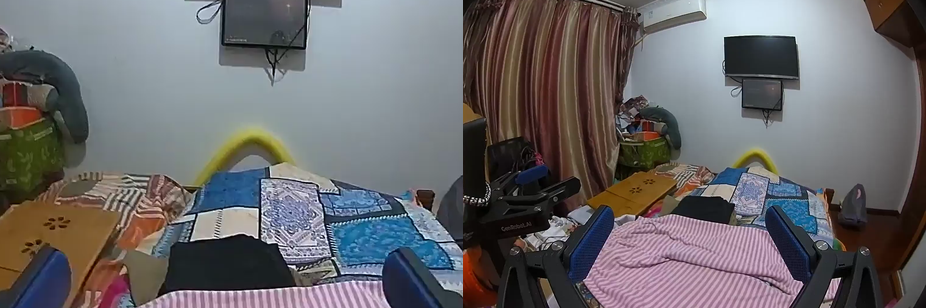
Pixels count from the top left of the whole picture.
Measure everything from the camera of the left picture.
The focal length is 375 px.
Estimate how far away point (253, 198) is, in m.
1.014
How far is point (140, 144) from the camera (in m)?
1.943
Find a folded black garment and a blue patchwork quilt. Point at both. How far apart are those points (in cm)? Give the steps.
Folded black garment: at (224, 267), depth ~ 68.1 cm
Blue patchwork quilt: at (352, 228), depth ~ 88.9 cm
Difference across the image ~ 32.3 cm
Depth difference = 88.9 - 68.1 = 20.8 cm
Straight-line distance = sqrt(difference across the image**2 + depth difference**2) = sqrt(32.3**2 + 20.8**2) = 38.4 cm
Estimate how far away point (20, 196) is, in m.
1.579
